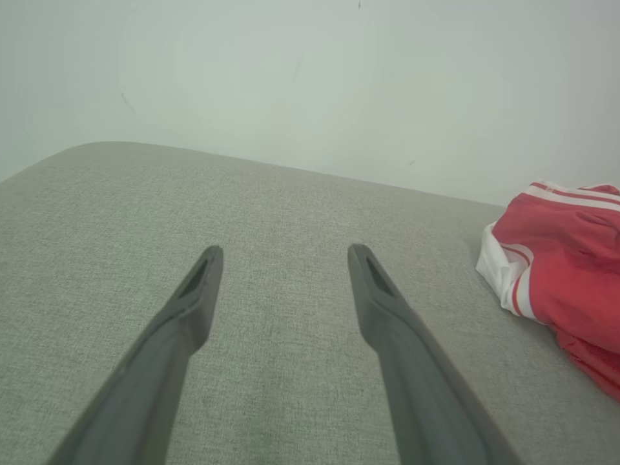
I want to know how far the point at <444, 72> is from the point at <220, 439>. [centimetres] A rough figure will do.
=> 67
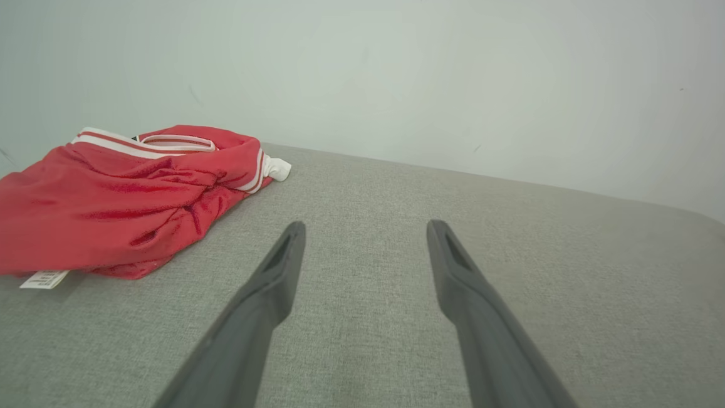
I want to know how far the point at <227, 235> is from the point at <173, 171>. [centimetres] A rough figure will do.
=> 7
